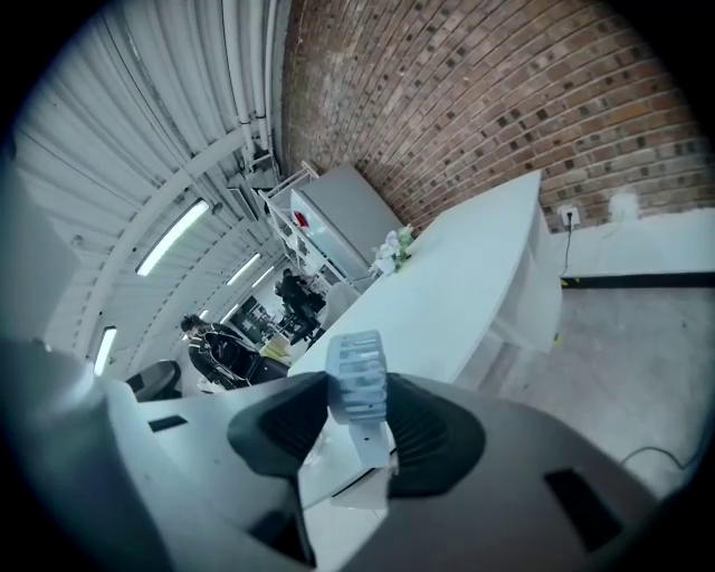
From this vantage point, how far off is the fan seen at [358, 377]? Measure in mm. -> 96
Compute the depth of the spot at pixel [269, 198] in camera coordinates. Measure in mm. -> 1548
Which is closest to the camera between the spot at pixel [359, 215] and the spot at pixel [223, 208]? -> spot at pixel [359, 215]
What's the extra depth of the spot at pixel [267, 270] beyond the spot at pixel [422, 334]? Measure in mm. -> 3874
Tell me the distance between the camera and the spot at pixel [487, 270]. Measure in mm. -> 315
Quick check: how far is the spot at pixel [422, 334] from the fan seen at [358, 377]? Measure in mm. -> 269
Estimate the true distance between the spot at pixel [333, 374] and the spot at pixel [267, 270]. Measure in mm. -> 4781
